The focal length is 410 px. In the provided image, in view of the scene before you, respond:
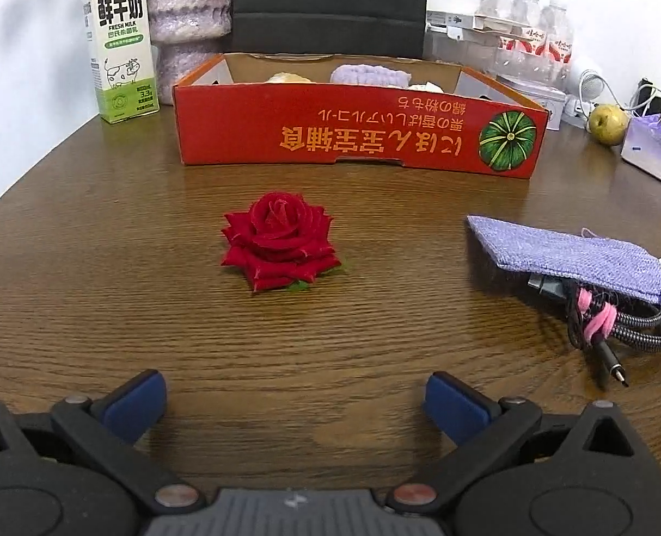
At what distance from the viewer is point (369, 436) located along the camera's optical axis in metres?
0.14

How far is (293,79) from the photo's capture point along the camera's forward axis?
14.72 inches

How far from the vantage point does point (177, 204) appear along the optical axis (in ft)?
0.90

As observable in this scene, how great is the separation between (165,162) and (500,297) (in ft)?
0.96

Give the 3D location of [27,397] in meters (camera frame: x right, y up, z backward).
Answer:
(-0.132, -0.057, -0.135)

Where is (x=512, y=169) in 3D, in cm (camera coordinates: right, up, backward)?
(17.1, 9.2, -34.6)

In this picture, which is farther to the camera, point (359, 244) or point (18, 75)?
point (18, 75)

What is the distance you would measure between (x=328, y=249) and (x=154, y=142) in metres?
0.28

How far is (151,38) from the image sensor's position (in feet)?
1.43

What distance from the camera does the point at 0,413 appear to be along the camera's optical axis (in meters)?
0.07

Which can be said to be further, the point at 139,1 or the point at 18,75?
the point at 18,75

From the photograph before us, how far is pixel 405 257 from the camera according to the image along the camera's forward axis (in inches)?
9.28

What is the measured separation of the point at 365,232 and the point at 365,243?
0.53 inches

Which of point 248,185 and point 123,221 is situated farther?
point 248,185

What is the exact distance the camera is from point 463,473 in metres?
0.07

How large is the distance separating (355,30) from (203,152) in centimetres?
29.7

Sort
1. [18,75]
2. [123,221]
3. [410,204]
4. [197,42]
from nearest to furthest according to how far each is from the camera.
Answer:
[123,221] → [410,204] → [197,42] → [18,75]

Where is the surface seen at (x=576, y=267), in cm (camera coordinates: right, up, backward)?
(13.4, 0.1, -19.1)

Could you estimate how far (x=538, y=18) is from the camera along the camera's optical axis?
0.53 m

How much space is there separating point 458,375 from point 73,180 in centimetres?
34.7

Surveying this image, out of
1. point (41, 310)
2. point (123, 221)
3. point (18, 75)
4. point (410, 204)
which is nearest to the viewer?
point (41, 310)

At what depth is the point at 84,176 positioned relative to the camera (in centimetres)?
31.7

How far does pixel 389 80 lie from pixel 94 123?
1.279ft
